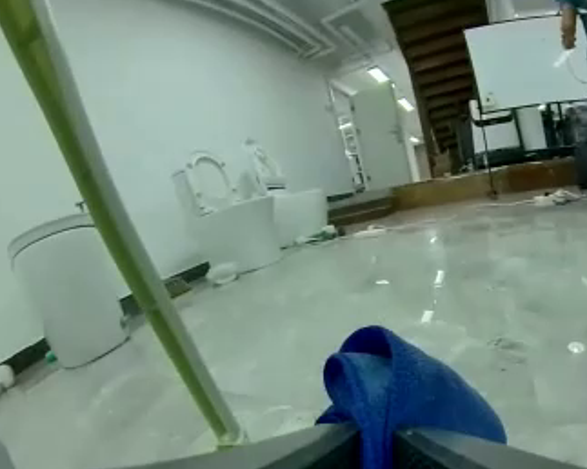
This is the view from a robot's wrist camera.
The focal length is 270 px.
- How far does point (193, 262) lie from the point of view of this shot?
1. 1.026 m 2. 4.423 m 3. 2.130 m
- 3
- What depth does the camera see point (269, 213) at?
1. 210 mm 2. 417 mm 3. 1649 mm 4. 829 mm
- 3
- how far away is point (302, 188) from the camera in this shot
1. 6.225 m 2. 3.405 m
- 2
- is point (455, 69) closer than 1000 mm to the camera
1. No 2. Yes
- 1
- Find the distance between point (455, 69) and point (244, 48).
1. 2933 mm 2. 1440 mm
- 1
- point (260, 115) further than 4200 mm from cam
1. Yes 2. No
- 2
